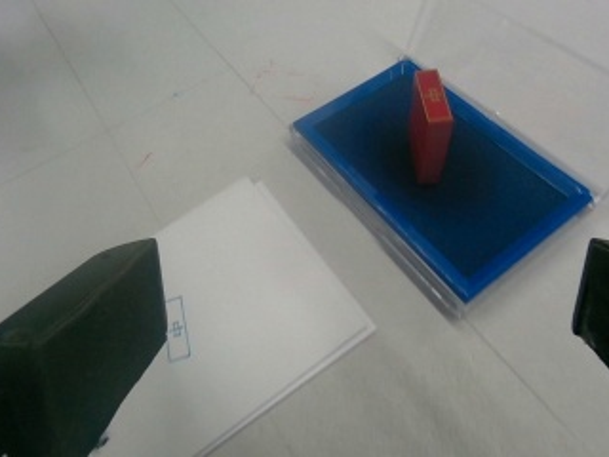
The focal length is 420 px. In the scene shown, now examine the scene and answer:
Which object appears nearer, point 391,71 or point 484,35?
point 391,71

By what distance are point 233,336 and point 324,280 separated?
4.8 cm

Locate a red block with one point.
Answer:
(431, 122)

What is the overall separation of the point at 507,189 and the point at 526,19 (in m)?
0.160

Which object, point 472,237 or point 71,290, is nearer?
point 71,290

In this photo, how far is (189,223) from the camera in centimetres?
22.4

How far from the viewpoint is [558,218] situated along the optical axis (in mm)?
179

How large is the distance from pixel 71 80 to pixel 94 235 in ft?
0.461

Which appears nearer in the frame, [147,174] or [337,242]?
[337,242]

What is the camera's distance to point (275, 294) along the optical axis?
197mm

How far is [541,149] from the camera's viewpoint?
21.9 cm

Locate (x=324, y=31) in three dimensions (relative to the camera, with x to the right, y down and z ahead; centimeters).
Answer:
(1.5, -14.2, 29.6)

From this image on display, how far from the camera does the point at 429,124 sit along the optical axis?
166mm

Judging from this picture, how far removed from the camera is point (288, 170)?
235mm

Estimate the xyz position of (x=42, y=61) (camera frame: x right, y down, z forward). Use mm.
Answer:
(-195, -124, 319)

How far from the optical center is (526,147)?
199 mm

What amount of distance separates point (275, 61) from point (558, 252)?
0.695 feet

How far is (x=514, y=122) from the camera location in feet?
0.757
